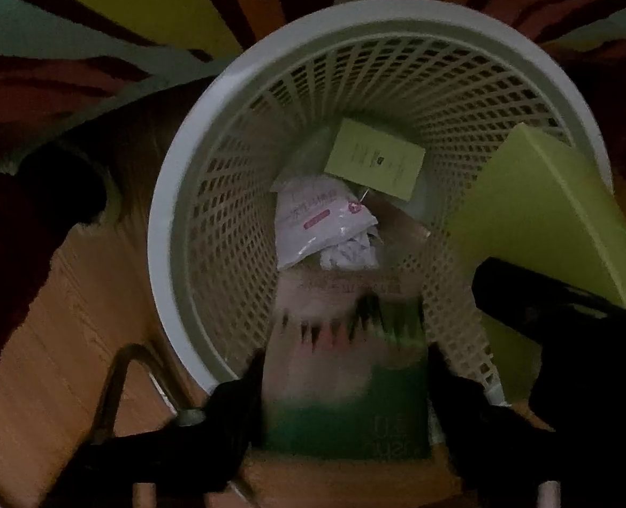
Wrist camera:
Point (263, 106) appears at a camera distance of 13 cm.
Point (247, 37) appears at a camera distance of 13 cm.
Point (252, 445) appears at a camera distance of 8 cm.
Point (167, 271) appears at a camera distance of 13 cm.
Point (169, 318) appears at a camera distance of 13 cm.
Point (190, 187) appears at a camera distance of 12 cm.
